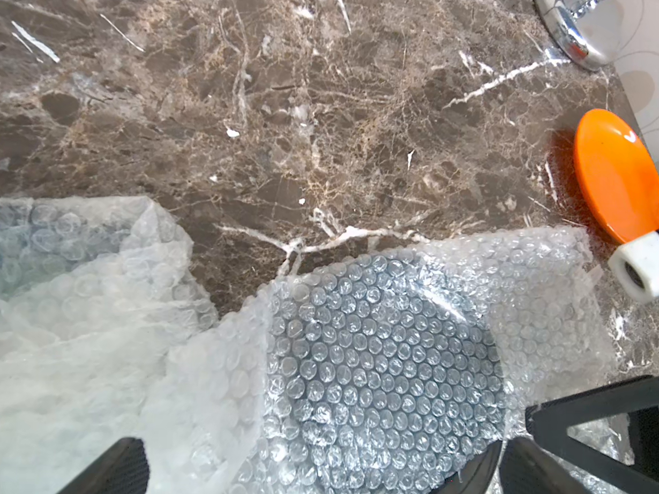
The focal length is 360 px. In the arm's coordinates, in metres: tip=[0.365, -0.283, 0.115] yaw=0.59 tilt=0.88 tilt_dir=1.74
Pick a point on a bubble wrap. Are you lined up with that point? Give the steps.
Bubble wrap: at (20, 336)
Where the gripper would land if lowered straight down: (243, 424)
Error right in the picture: about -0.086 m
Error up in the picture: about 0.033 m
Picture right, in the arm's axes = (cos(yaw), sin(yaw)) = (cos(0.59), sin(0.59)) = (0.831, 0.556)
Picture up, in the arm's axes = (-sin(yaw), cos(yaw)) = (-0.556, 0.831)
Move = error right * picture right + error up * picture up = -0.086 * (0.831, 0.556) + 0.033 * (-0.556, 0.831) = (-0.090, -0.020) m
New position = tip + move = (0.365, -0.283) + (-0.090, -0.020) = (0.275, -0.303) m
Length of the move = sqrt((-0.090)^2 + (-0.020)^2) = 0.092 m
Lined up (within 0.02 m)? 0.092 >= 0.02, so no
